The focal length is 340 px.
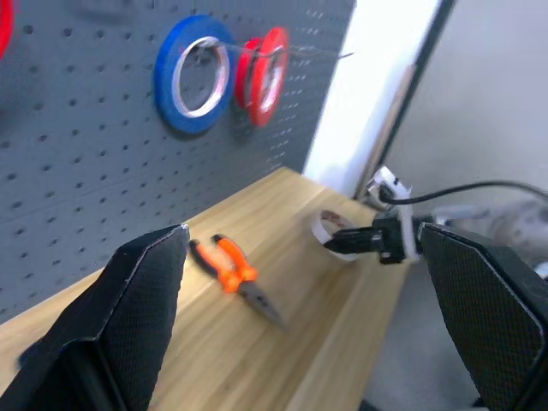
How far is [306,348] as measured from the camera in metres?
0.341

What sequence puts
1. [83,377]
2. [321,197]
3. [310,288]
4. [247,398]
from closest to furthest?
[83,377] → [247,398] → [310,288] → [321,197]

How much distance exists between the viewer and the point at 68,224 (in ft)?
1.001

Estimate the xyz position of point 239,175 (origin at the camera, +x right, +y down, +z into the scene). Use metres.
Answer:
(-0.054, -0.051, 0.550)

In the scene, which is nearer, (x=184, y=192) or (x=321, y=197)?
(x=184, y=192)

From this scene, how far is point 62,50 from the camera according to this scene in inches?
9.03

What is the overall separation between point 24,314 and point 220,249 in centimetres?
20.9

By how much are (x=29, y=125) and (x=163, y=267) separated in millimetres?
220

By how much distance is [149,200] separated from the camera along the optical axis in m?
0.384

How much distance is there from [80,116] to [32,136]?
0.037m

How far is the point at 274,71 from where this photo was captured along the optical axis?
42.0 centimetres

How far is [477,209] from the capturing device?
15.00 inches

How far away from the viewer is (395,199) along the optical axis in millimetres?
388

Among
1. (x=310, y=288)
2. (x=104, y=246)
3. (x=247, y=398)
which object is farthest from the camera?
(x=310, y=288)

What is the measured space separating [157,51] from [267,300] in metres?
0.269

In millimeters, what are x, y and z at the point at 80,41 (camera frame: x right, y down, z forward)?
(-136, -117, 237)

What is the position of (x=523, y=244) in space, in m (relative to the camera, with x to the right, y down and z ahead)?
(0.249, 0.038, 0.328)

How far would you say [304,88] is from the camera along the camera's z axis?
61.5cm

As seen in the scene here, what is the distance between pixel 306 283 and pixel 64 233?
10.55 inches

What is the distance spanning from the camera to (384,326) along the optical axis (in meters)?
0.389

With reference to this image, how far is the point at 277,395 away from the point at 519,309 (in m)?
0.278

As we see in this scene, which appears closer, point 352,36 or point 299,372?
point 299,372

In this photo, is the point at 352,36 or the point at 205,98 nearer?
the point at 205,98
